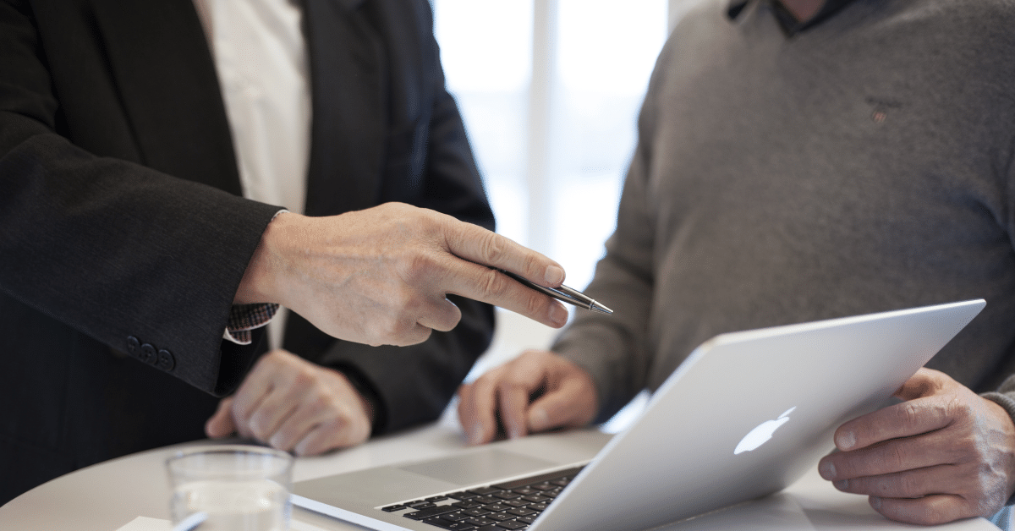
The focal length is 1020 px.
For a two-finger grasp, how wide is the silver pen? (in mm) Answer in JSON.
=> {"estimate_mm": 9}
Estimate how far from the lens the silver pen is. (in mm) Answer in JSON.
=> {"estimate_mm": 628}
